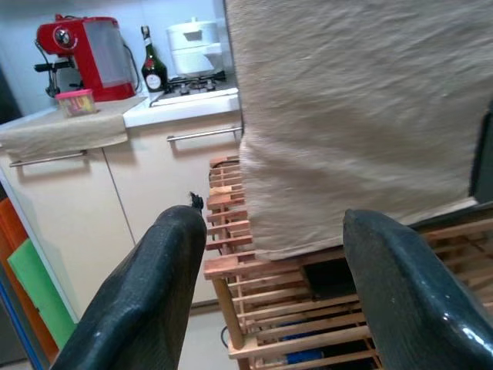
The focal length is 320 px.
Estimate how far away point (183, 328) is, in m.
0.078
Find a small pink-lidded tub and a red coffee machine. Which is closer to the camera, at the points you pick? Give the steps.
Small pink-lidded tub: at (75, 101), depth ≈ 87.6 cm
Red coffee machine: at (81, 54), depth ≈ 104.1 cm
Compare the depths: 87.6 < 104.1
Closer: small pink-lidded tub
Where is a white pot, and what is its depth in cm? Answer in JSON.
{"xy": [193, 43], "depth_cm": 102.7}
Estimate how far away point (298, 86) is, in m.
0.365
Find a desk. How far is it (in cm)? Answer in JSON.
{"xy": [78, 127], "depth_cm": 83.6}
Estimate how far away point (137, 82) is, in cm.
123.0
